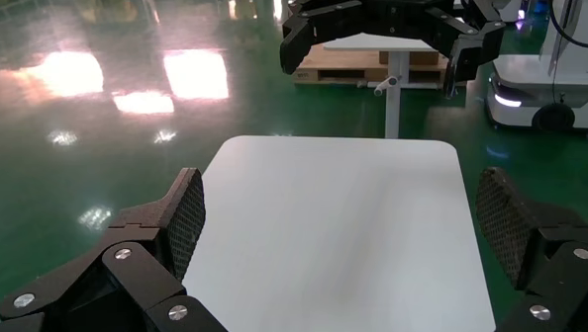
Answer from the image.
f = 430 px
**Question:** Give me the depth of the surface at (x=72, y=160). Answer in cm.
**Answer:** Roughly 224.9 cm

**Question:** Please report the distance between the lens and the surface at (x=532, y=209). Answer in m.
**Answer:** Roughly 0.124 m

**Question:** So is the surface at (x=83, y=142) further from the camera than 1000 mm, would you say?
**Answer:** Yep

